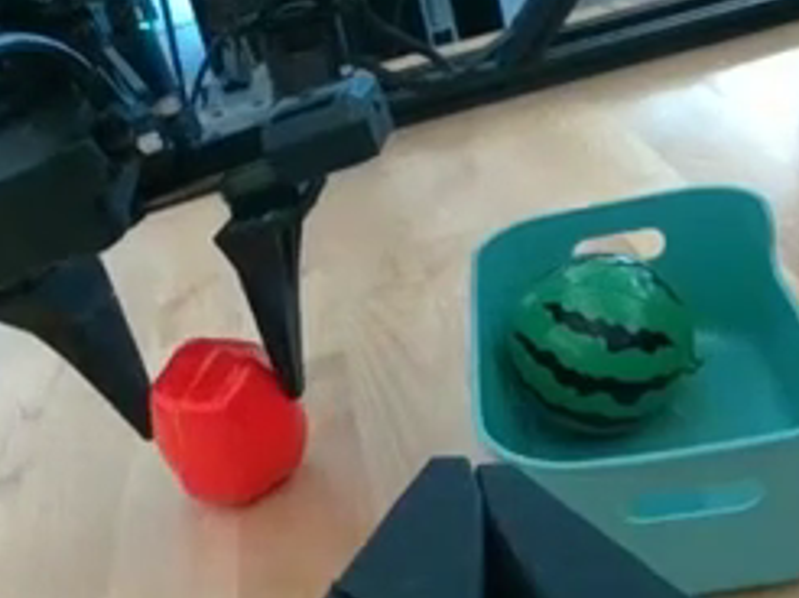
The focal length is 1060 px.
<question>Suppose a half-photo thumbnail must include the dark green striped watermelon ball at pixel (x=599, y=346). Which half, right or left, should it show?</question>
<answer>Right</answer>
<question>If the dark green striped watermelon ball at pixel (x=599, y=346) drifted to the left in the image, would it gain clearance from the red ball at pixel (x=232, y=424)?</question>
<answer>No</answer>
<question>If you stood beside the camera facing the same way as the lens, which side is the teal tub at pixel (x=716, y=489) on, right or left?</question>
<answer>Right</answer>
